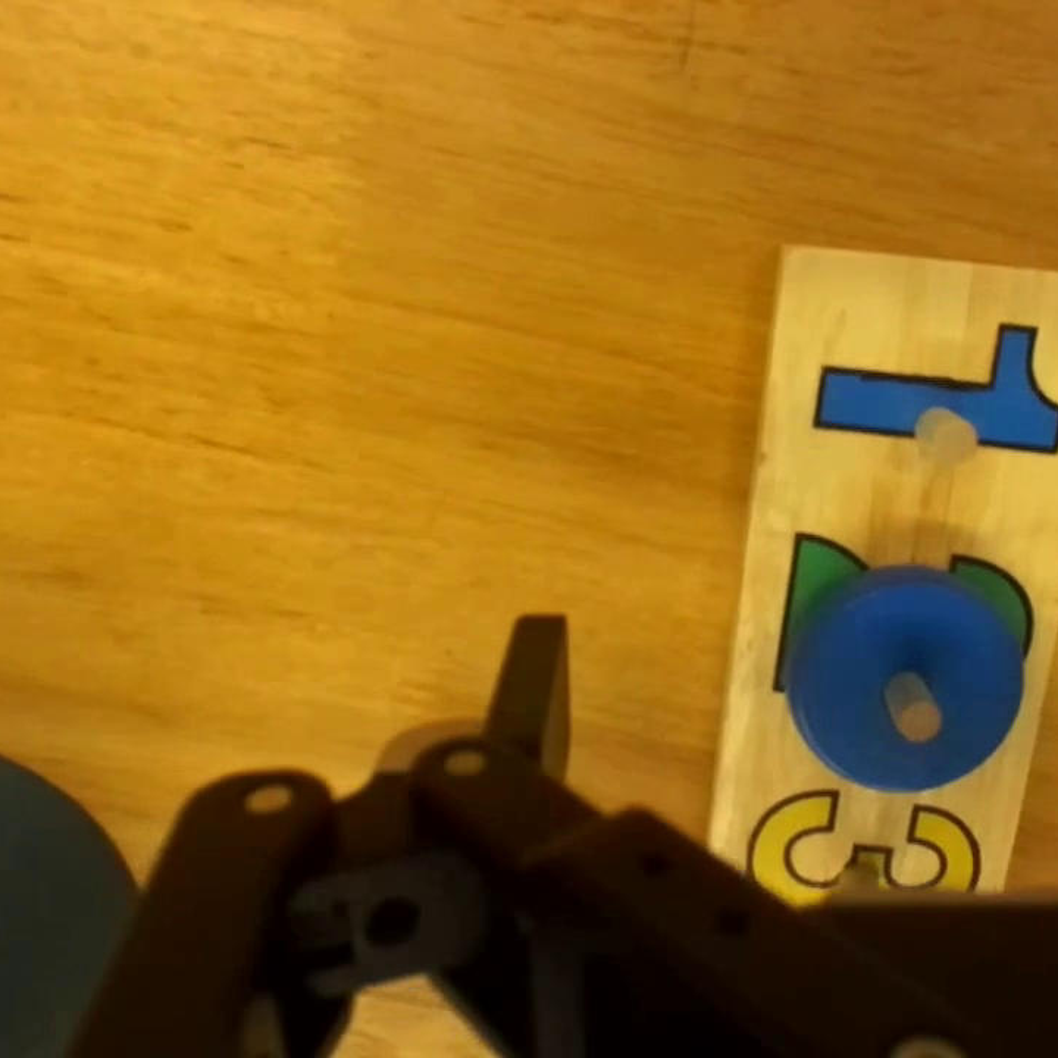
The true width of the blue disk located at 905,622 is 3.7 cm.
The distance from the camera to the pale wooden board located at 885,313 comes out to 17.0 cm.
